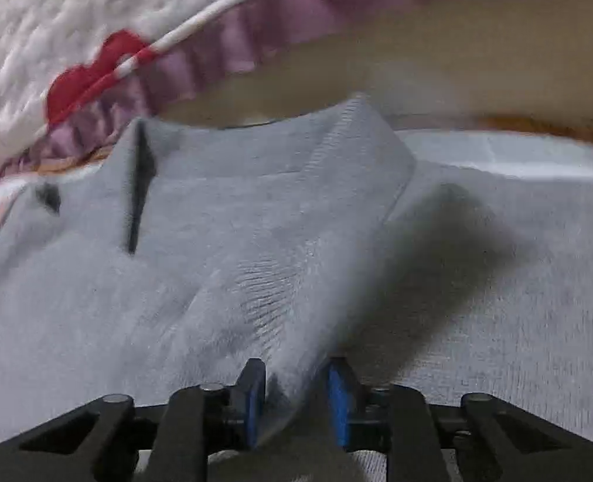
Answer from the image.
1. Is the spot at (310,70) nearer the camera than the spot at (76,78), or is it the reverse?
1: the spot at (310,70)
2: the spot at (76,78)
1: the spot at (310,70)
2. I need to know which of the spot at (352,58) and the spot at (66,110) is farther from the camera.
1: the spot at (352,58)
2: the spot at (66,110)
2: the spot at (66,110)
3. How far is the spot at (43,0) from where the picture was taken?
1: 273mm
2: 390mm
1: 273mm
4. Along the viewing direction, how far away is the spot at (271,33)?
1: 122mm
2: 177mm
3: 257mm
3: 257mm
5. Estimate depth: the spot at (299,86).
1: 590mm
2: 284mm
2: 284mm
